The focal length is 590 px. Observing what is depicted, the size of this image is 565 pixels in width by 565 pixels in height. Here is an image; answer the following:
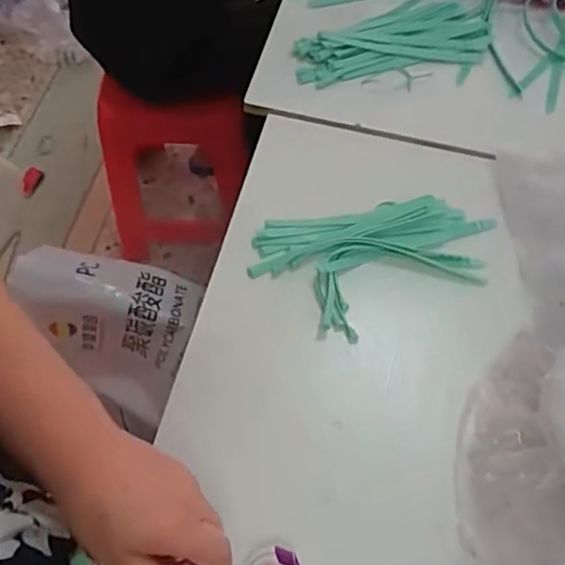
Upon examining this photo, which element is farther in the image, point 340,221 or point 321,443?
point 340,221

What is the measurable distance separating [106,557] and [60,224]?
1.32 meters

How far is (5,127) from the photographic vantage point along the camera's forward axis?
160.8cm

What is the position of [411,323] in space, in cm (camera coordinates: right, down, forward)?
(12.7, 4.0, 57.8)

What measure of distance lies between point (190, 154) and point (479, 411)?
0.93m

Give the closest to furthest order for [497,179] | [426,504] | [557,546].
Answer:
[557,546]
[426,504]
[497,179]

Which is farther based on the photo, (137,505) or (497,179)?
(497,179)

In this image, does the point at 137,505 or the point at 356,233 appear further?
the point at 356,233

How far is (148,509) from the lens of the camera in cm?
36.3

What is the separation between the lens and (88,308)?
1031 millimetres

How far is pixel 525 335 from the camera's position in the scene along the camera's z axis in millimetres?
561

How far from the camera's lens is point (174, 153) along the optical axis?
1.28 m

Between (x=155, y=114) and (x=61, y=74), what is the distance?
72.6 cm

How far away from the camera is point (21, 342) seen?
0.37 meters

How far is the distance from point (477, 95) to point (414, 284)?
0.28 m

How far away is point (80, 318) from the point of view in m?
1.04

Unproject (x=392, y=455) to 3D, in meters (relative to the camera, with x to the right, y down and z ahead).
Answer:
(0.099, 0.155, 0.532)

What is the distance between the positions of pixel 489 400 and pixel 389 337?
10.6 centimetres

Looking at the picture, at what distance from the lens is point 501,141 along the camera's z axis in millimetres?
687

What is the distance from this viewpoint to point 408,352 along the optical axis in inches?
22.33

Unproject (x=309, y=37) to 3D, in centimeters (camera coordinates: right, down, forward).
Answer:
(3.4, -30.8, 73.1)

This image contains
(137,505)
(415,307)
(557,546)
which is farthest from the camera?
(415,307)

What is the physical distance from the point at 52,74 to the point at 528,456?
1.72m
